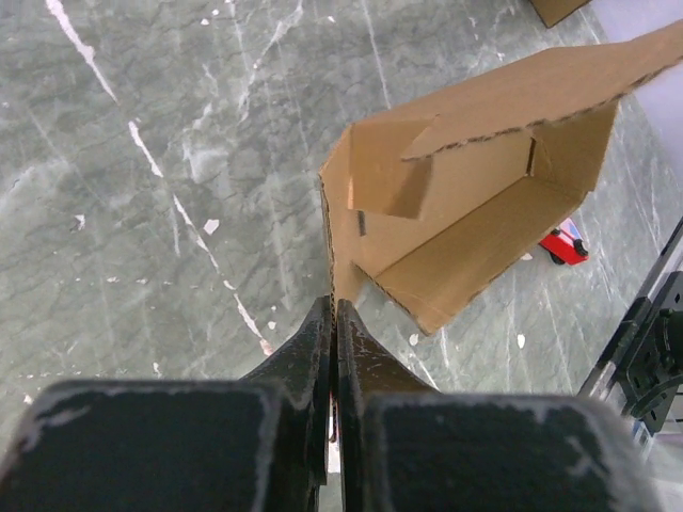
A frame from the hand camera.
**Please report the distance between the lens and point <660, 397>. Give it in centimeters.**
about 39.1 cm

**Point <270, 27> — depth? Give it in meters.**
about 0.261 m

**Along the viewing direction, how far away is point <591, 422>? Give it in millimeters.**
about 34 mm

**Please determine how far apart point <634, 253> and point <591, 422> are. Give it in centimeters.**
about 51.1 cm

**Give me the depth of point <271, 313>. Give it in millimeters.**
about 222 mm

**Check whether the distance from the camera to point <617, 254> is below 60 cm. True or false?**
true

